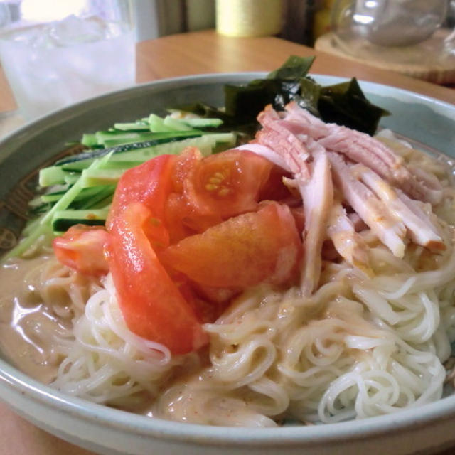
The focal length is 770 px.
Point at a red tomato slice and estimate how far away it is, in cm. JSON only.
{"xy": [148, 286], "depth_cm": 25.1}
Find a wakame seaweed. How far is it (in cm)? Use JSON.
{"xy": [298, 91], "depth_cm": 35.6}
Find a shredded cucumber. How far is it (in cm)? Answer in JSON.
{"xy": [106, 167], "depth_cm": 30.5}
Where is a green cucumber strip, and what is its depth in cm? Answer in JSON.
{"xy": [129, 146], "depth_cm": 31.4}
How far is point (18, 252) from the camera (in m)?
0.303
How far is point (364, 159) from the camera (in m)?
0.296
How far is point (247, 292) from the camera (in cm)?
26.9
